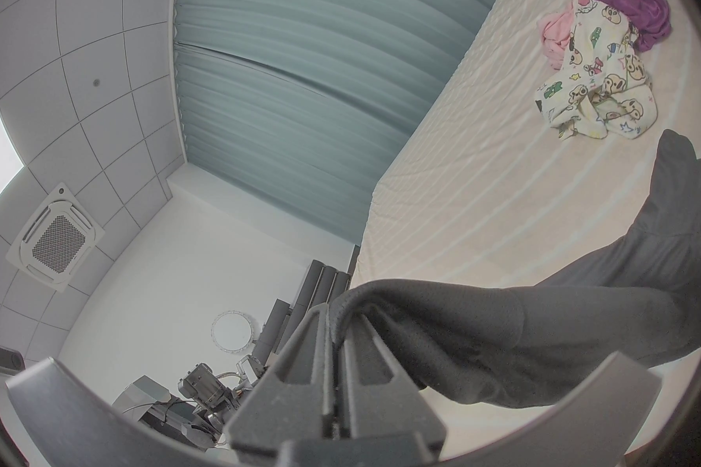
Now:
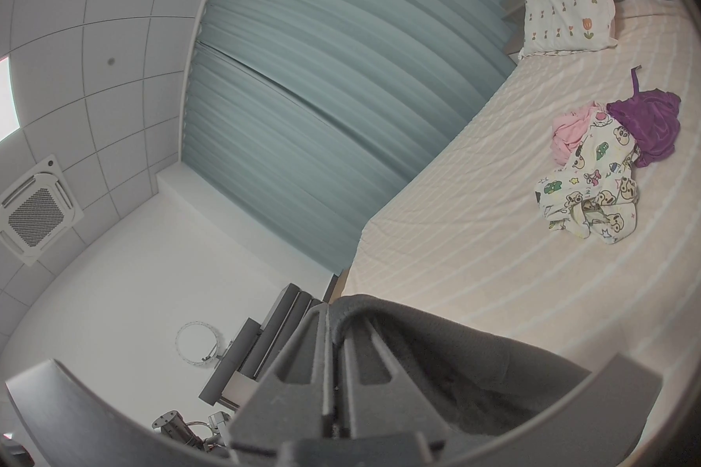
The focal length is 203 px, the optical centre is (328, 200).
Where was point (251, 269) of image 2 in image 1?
[273, 252]
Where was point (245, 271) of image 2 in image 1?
[268, 255]
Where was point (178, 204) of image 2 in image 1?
[193, 203]
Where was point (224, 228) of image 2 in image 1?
[240, 217]
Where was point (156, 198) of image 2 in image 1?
[171, 202]
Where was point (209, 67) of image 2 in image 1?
[193, 65]
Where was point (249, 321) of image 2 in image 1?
[278, 302]
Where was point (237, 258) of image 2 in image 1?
[258, 244]
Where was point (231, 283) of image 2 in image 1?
[257, 269]
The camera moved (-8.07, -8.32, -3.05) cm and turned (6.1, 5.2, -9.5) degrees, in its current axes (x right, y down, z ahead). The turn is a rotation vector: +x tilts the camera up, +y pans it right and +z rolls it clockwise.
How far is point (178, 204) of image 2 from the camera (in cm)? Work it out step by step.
Same point in image 1: (193, 203)
Lens distortion: too large to triangulate
Depth by eye: about 249.6 cm
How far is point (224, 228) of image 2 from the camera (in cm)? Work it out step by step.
Same point in image 1: (240, 217)
Lens distortion: too large to triangulate
Depth by eye: about 243.3 cm
